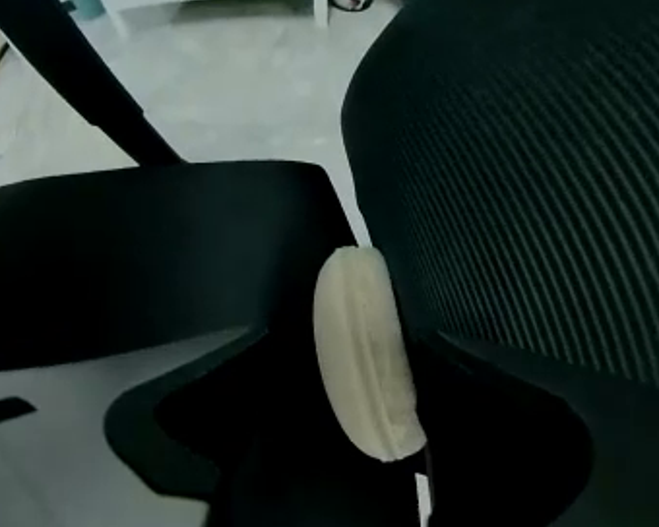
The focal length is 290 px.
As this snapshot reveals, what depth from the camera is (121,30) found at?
2.948 ft

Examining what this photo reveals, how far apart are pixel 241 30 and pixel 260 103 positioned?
446 mm

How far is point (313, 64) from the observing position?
2.929 feet

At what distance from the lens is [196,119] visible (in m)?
0.857

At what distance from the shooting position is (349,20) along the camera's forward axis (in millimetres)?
941

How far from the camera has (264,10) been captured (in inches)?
37.80

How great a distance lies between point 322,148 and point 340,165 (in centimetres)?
8.2

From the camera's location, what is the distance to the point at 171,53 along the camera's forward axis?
3.028ft

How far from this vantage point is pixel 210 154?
83.0 cm

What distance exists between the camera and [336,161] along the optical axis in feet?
2.665

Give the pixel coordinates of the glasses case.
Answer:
(365, 353)

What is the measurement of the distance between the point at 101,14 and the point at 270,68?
1.210 m

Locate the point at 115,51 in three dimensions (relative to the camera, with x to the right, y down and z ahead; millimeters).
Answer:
(-1003, -880, 938)

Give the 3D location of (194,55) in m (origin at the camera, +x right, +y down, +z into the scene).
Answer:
(-0.559, -0.788, 0.918)

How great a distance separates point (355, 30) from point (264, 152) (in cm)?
67.4
